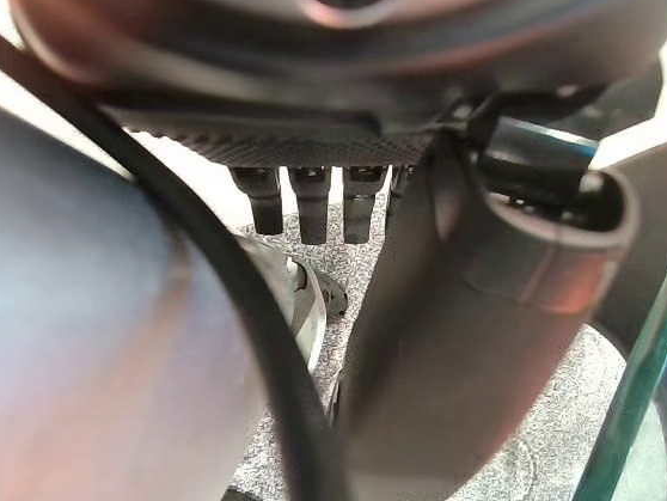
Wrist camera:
Based on this photo, what's the distance between the spot at pixel (117, 447) and the spot at pixel (505, 312)?
(A) 54.1 cm
(B) 7.6 cm
(C) 28.2 cm
(D) 14.7 cm
B
Estimate depth: the spot at pixel (495, 437).
(A) 4.2 cm
(B) 17.4 cm
(C) 8.5 cm
C
how far between the spot at pixel (546, 336) and the spot at pixel (495, 437)
(A) 5.5 cm
(B) 1.8 cm
(C) 3.2 cm
C
Let me know the depth of the spot at pixel (304, 500).
(A) 5.1 cm
(B) 7.7 cm
(C) 2.3 cm
(D) 3.4 cm
A
